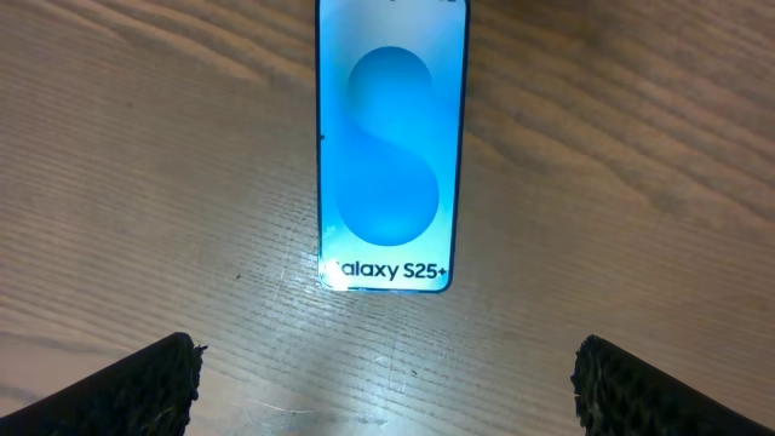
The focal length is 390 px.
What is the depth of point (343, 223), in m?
0.21
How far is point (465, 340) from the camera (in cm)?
24.0
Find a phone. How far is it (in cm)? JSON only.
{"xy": [391, 61], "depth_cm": 19.4}
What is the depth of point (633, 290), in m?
0.23
